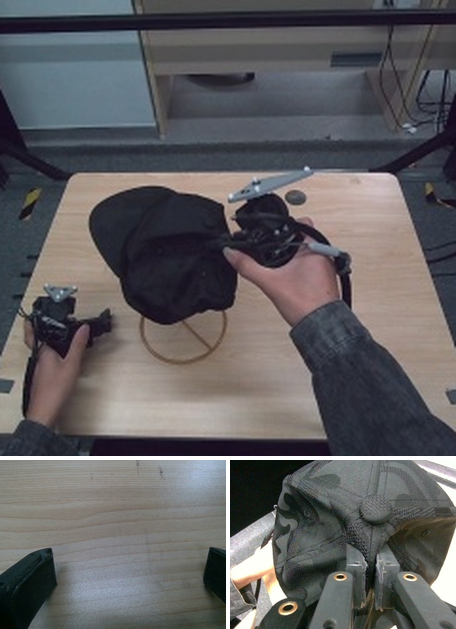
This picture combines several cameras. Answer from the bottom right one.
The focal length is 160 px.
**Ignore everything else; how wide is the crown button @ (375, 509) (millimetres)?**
19

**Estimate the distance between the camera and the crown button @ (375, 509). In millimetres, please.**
101

